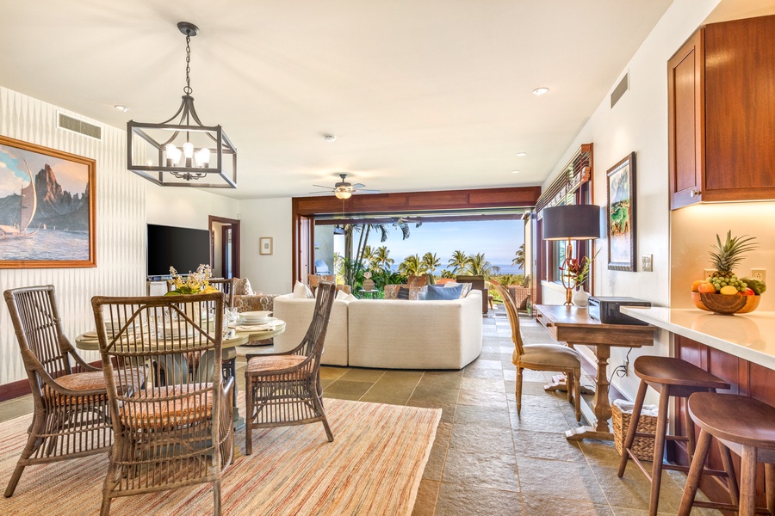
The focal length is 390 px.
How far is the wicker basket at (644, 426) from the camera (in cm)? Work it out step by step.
Edges: (645, 405), (645, 461)
Physical size ~ 32.8 cm
Size in the image = 461 - 405 = 56 px
Distance from the camera = focal length * physical size / size in the image = 390 * 32.8 / 56 = 228.4 cm
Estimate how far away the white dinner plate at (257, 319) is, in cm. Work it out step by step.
Edges: (238, 320), (271, 316)
Physical size ~ 22.9 cm
Size in the image = sqrt((271 - 238)**2 + (320 - 316)**2) = 33 px
Distance from the camera = focal length * physical size / size in the image = 390 * 22.9 / 33 = 270.6 cm
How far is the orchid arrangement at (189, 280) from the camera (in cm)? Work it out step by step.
Edges: (166, 294), (218, 290)
Physical size ~ 33.1 cm
Size in the image = sqrt((218 - 166)**2 + (294 - 290)**2) = 52 px
Distance from the camera = focal length * physical size / size in the image = 390 * 33.1 / 52 = 248.2 cm
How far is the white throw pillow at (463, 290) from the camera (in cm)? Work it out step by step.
Edges: (444, 286), (471, 288)
Physical size ~ 34.5 cm
Size in the image = sqrt((471 - 444)**2 + (288 - 286)**2) = 27 px
Distance from the camera = focal length * physical size / size in the image = 390 * 34.5 / 27 = 498.3 cm
